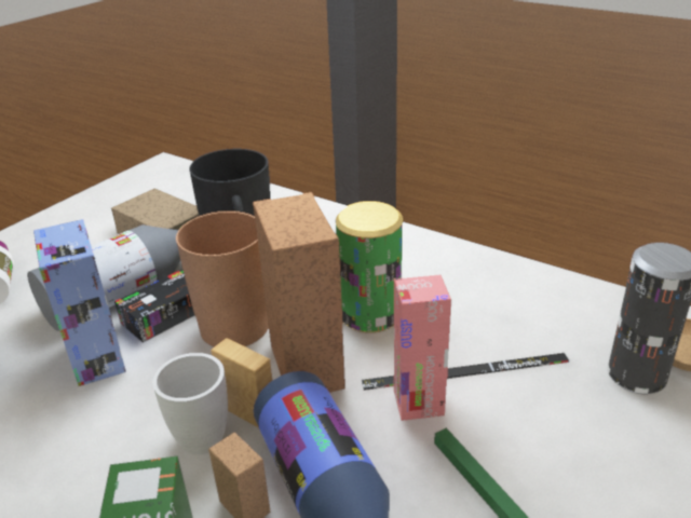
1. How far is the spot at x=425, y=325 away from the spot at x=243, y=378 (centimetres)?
16
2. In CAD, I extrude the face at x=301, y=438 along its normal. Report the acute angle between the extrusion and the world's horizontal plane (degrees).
65
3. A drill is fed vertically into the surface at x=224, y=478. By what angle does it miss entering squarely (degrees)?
90
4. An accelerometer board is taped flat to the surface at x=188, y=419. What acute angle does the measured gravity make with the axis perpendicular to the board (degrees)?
87
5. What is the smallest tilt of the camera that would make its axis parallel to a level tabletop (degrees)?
33
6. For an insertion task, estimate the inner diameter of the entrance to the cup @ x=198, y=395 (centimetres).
5
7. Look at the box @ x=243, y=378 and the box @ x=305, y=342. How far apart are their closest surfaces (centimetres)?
2
